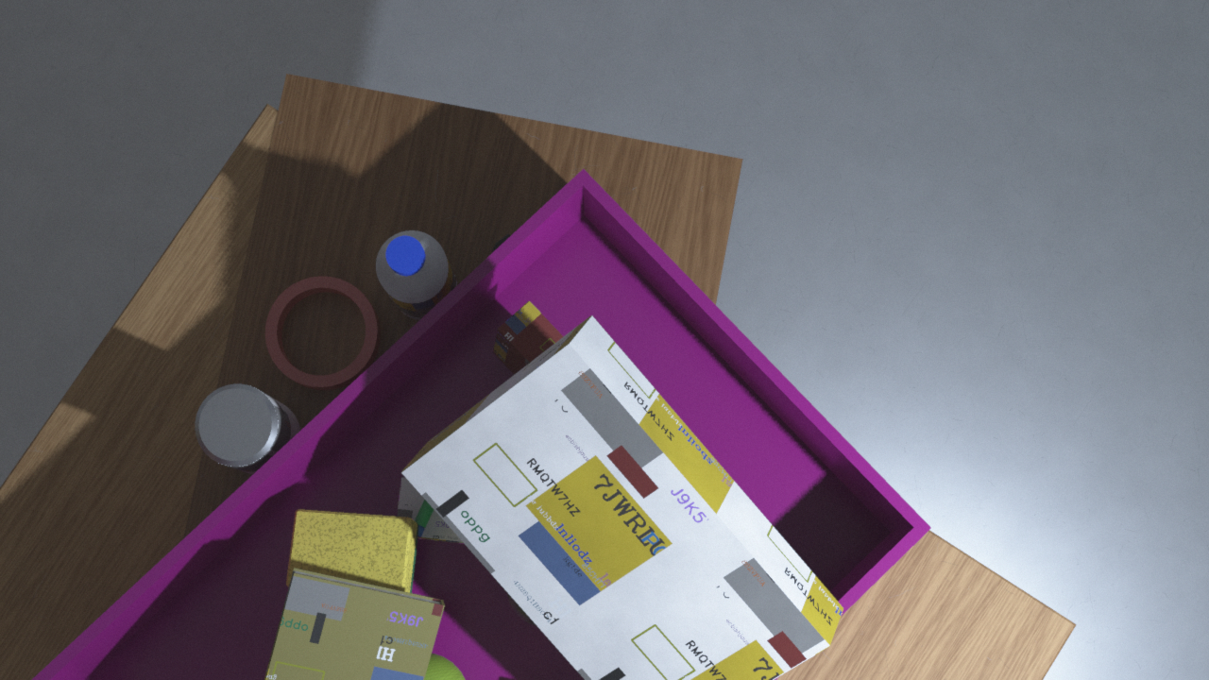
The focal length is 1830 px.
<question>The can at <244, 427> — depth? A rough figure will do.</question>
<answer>1.4 metres</answer>
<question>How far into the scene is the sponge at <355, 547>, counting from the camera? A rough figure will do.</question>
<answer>1.5 metres</answer>
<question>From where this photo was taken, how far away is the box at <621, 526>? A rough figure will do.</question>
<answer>1.4 metres</answer>
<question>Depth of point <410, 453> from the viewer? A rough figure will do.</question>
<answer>1.6 metres</answer>
